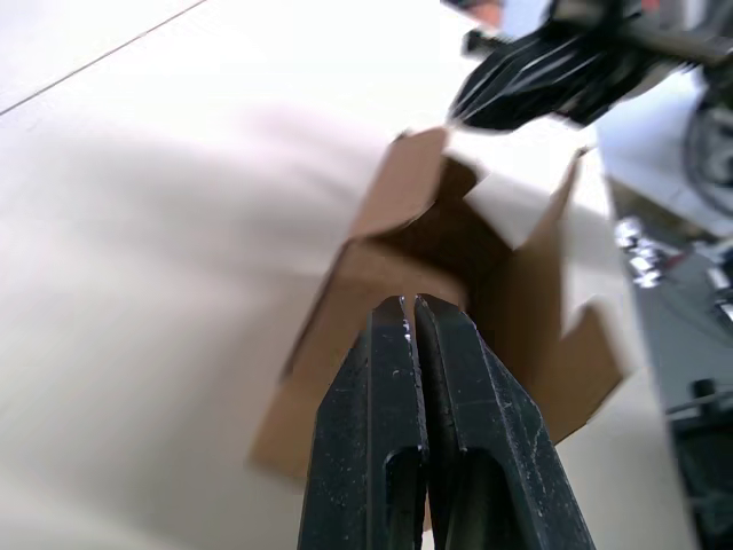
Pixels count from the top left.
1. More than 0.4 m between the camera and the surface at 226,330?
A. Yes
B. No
B. No
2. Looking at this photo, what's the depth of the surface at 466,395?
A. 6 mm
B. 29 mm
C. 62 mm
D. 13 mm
C. 62 mm
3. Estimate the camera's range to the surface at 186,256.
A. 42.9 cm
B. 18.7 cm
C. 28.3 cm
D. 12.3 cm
B. 18.7 cm
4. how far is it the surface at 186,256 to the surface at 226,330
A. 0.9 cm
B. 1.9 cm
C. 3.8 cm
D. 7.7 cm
C. 3.8 cm
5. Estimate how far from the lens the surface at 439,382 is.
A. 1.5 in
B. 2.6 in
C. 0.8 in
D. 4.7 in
B. 2.6 in
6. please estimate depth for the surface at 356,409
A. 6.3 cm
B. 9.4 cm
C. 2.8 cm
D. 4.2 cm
A. 6.3 cm
